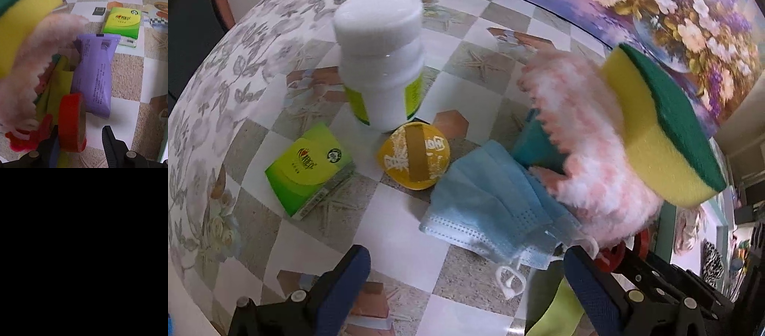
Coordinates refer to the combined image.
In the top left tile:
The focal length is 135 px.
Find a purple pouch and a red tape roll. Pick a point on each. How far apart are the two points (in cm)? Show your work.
Purple pouch: pixel (95, 72), depth ≈ 14.0 cm
Red tape roll: pixel (71, 125), depth ≈ 10.1 cm
Gap across the image ≈ 5.1 cm
Depth gap = 14.0 - 10.1 = 3.9 cm
Straight-line distance = √(gap across the image² + depth gap²) = √(5.1² + 3.9²) = 6.4 cm
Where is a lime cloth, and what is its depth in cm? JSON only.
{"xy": [56, 84], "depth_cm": 14.0}
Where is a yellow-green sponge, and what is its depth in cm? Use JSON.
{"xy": [2, 35], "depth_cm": 5.4}
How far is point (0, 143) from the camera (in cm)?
16.8
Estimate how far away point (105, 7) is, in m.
0.208
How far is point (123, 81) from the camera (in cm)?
15.7
